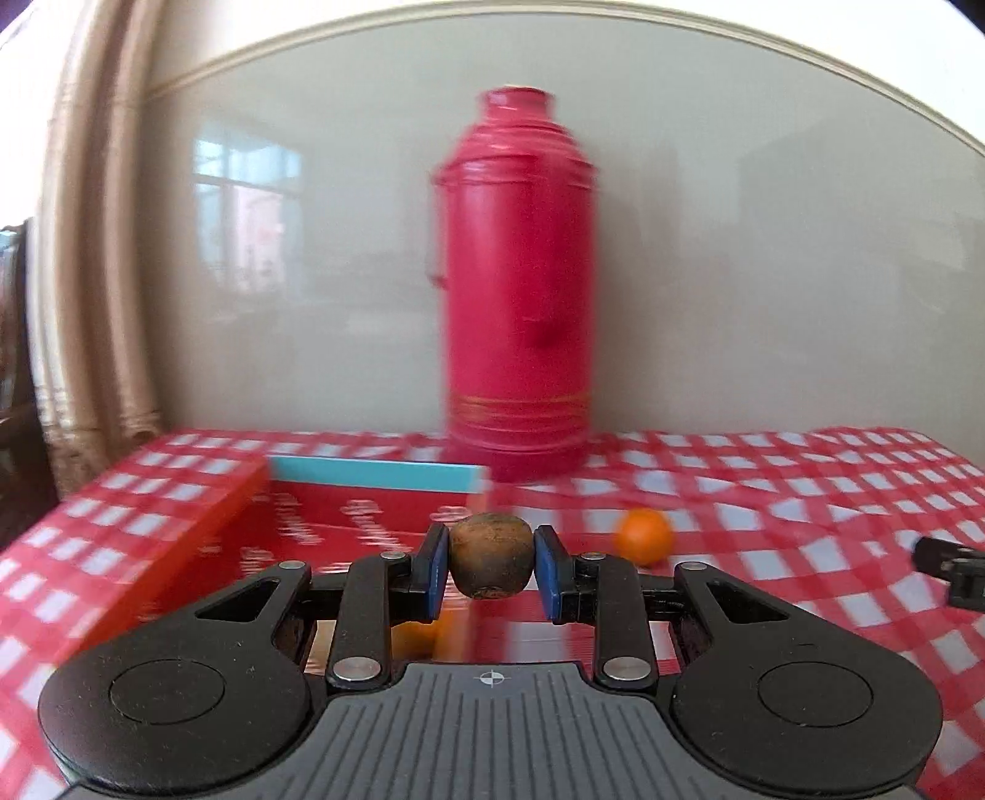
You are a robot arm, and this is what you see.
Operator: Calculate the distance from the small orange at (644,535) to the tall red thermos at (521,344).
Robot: roughly 179 mm
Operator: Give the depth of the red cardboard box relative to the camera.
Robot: I'd estimate 326 mm.
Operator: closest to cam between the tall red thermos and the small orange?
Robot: The small orange, by the look of it.
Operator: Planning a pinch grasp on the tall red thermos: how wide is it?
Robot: That'd be about 137 mm.
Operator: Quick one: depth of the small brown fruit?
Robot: 126 mm from the camera.
